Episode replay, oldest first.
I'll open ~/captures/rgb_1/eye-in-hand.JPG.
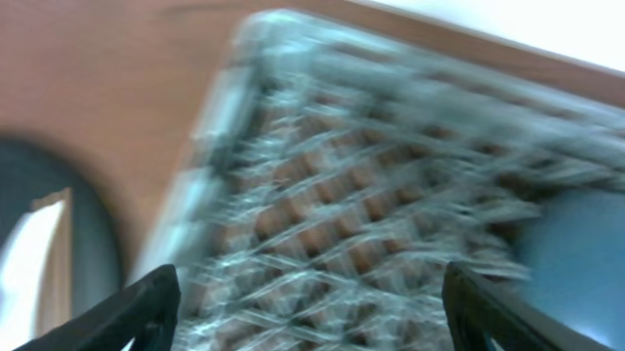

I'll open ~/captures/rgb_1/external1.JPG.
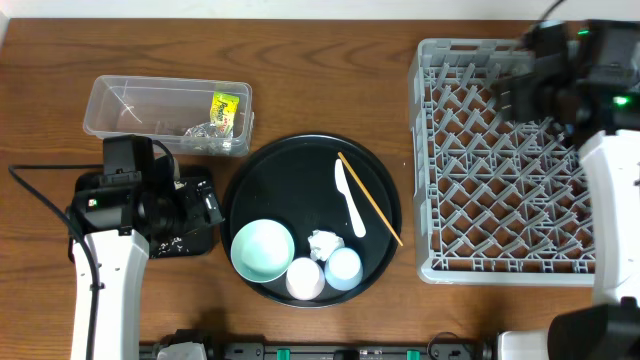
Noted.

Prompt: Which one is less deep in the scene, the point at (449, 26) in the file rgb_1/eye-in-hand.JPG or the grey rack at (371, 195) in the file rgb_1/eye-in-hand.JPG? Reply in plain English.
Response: The grey rack at (371, 195) in the file rgb_1/eye-in-hand.JPG.

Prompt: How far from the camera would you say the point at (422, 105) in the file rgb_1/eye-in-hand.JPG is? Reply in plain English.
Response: Roughly 34.9 cm.

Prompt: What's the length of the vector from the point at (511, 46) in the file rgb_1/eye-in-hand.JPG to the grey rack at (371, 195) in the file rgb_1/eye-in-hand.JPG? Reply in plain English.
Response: I get 28.1 cm.

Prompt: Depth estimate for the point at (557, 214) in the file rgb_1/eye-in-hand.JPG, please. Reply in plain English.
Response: The depth is 28.9 cm.

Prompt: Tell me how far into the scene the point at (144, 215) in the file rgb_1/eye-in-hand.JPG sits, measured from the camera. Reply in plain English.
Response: The camera is 33.7 cm from the point at (144, 215) in the file rgb_1/eye-in-hand.JPG.

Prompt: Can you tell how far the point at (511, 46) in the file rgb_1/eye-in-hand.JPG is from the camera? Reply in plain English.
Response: About 41.0 cm from the camera.

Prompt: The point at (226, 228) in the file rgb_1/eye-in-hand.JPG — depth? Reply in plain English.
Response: 33.3 cm.

